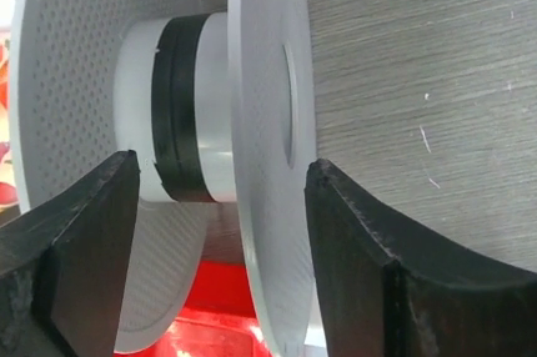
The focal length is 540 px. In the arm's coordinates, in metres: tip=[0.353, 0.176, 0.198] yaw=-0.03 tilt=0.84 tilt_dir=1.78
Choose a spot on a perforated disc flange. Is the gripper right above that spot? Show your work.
Perforated disc flange: pixel (271, 105)
Spot straight below the gripper: (302, 114)
Offset right in the image: about 0.010 m (as if seen from straight overhead; perspective puts the point's pixel left of the landing spot)
Offset up in the image: about 0.016 m
Image right, in the arm's axes = (cos(yaw), sin(yaw)) = (cos(-0.03), sin(-0.03)) = (1.000, -0.030)
Image up, in the arm's axes = (-sin(yaw), cos(yaw)) = (0.030, 1.000)
Move = offset right * image right + offset up * image up = 0.010 * (1.000, -0.030) + 0.016 * (0.030, 1.000) = (0.010, 0.016) m
Goal = tip + move = (0.353, 0.176) + (0.010, 0.016) = (0.363, 0.192) m
Length of the move = sqrt(0.010^2 + 0.016^2) = 0.019 m
Lined up (within 0.02 m)? 0.019 < 0.02, so yes
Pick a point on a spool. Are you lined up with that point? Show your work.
Spool: pixel (169, 80)
Spot straight below the gripper: (302, 114)
Offset right in the image: about -0.028 m
Offset up in the image: about 0.023 m
Image right, in the arm's axes = (cos(yaw), sin(yaw)) = (cos(-0.03), sin(-0.03)) = (1.000, -0.030)
Image up, in the arm's axes = (-sin(yaw), cos(yaw)) = (0.030, 1.000)
Move = offset right * image right + offset up * image up = -0.028 * (1.000, -0.030) + 0.023 * (0.030, 1.000) = (-0.027, 0.024) m
Goal = tip + move = (0.353, 0.176) + (-0.027, 0.024) = (0.326, 0.200) m
Length of the move = sqrt((-0.027)^2 + 0.024^2) = 0.036 m
Lined up (within 0.02 m)? 0.036 >= 0.02, so no
